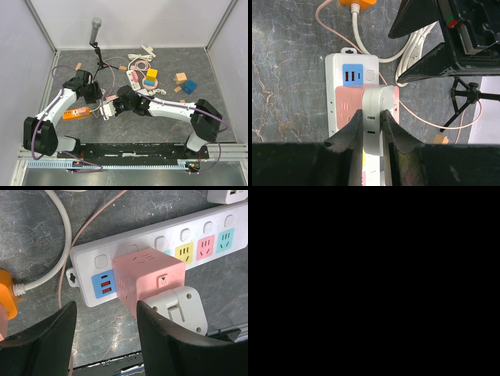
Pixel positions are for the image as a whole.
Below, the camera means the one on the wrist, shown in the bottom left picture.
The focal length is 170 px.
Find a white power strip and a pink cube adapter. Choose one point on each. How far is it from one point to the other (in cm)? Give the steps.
White power strip: pixel (113, 252), depth ≈ 20.4 cm
Pink cube adapter: pixel (145, 279), depth ≈ 16.6 cm
Difference across the image ≈ 4.5 cm
Depth difference = 20.4 − 16.6 = 3.8 cm
Distance = √(difference across the image² + depth difference²) = √(4.5² + 3.8²) = 5.9 cm
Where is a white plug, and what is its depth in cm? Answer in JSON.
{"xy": [179, 305], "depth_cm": 17.7}
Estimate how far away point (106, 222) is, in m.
0.212
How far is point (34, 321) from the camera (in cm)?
24.1
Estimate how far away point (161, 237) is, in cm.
22.1
